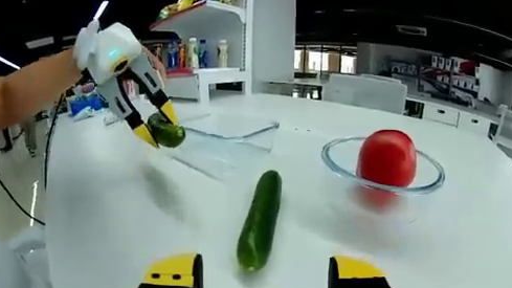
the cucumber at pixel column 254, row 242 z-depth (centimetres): 17.7
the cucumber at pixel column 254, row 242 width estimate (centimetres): 3.0
